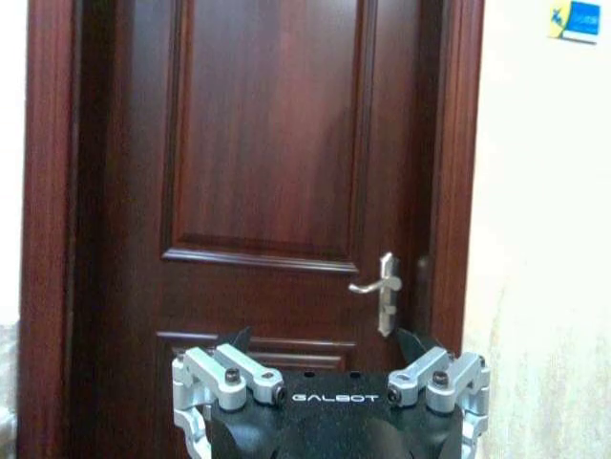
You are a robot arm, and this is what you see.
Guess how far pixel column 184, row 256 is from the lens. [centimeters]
67.8
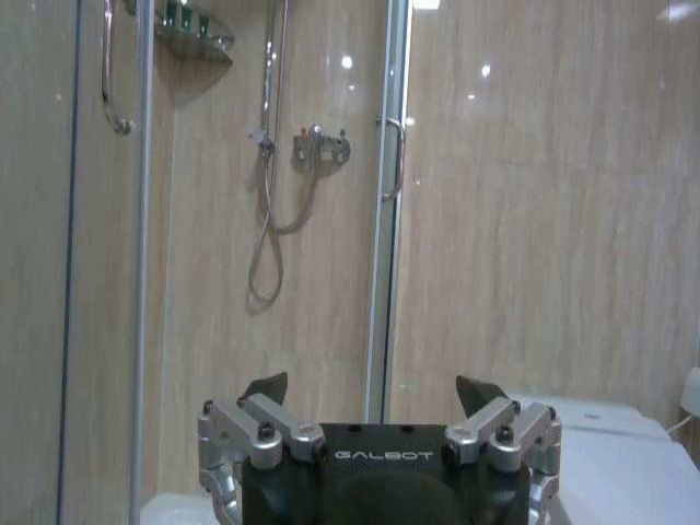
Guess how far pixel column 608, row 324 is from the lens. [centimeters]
126.0
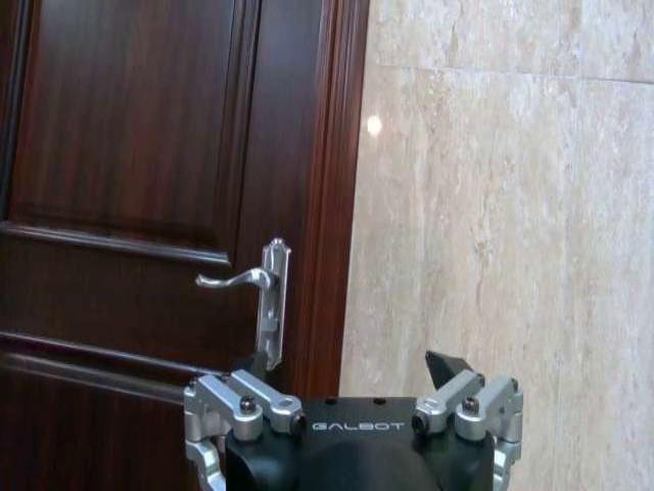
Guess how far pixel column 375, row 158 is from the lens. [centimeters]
40.7
